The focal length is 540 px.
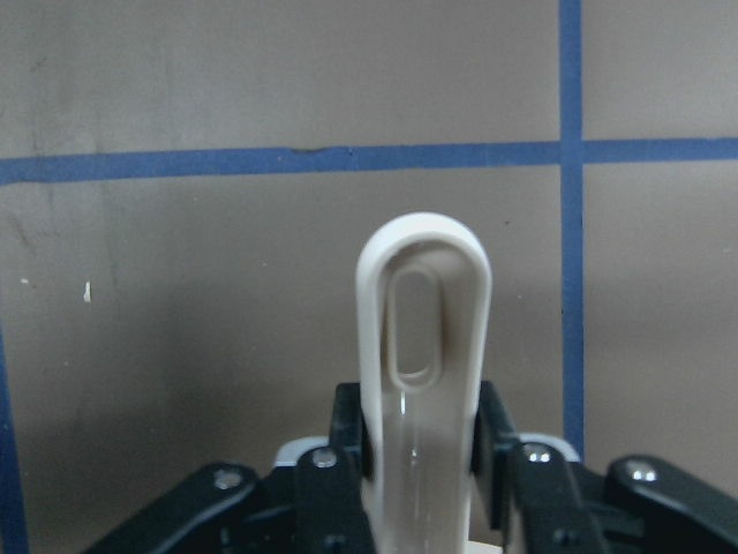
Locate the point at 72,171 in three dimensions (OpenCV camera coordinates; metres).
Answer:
(-0.117, -0.040, 0.206)

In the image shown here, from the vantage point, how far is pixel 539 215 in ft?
0.749

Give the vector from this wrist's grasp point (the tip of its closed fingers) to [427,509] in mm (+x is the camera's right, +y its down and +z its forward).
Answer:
(4, 35, 11)

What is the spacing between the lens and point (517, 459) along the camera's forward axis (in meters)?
0.109

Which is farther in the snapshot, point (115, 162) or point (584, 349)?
point (584, 349)

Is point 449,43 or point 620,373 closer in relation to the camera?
point 449,43

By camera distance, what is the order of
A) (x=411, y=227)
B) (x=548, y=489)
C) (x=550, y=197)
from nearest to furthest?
(x=548, y=489) → (x=411, y=227) → (x=550, y=197)

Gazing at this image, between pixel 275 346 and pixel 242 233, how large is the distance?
0.048m

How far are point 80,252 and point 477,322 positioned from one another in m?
0.158

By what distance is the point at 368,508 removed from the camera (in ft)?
0.481

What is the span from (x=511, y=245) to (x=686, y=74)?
10.6 cm

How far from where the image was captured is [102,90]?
20.4cm

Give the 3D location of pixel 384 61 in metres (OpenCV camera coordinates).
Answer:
(0.003, -0.086, 0.215)

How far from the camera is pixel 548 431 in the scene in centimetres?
23.8

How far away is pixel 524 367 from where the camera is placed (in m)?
0.234

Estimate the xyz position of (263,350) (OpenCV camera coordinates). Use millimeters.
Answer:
(-47, 30, 220)

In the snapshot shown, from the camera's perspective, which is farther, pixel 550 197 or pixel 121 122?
pixel 550 197

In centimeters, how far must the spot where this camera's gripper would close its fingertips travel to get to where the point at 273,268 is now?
9.0

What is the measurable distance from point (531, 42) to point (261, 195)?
0.417 ft

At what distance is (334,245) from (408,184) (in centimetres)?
3.9

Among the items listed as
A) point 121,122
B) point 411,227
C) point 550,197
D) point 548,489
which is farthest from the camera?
point 550,197

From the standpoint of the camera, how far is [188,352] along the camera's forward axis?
0.711 feet

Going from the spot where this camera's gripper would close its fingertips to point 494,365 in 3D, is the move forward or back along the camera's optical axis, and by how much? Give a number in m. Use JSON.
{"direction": "forward", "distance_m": 0.073}

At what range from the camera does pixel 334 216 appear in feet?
0.717

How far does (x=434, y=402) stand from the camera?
159 mm

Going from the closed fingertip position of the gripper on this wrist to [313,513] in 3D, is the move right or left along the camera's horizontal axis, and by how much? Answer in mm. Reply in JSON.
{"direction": "left", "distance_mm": 22}

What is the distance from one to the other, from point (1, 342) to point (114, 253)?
55 mm
